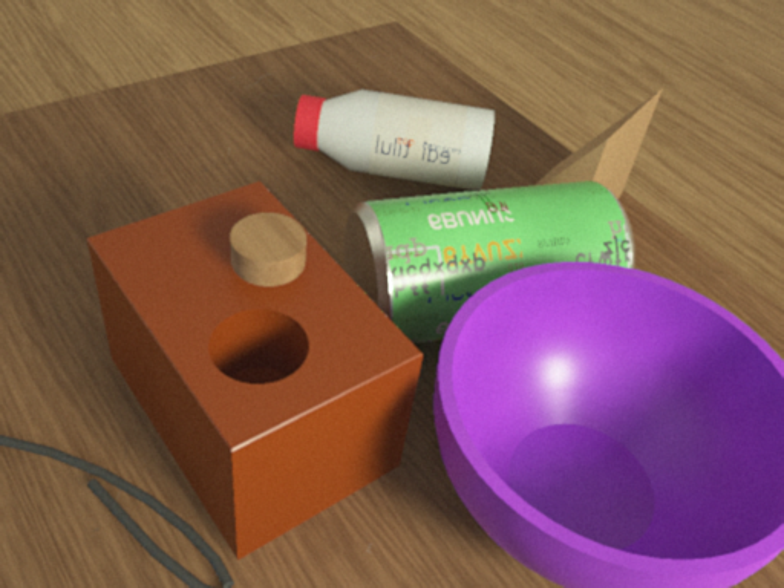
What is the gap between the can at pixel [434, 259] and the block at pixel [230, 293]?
roughly 0.018 m
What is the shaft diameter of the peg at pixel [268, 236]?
roughly 0.028 m
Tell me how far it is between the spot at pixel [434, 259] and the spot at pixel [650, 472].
roughly 0.126 m
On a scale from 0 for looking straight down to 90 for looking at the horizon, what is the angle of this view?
roughly 45°
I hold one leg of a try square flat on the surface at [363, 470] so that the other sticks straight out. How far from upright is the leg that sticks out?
roughly 90°
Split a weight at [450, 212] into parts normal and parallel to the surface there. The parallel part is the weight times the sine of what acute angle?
roughly 1°
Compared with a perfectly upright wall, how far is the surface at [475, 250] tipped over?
roughly 55°
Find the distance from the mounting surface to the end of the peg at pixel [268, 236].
roughly 0.012 m
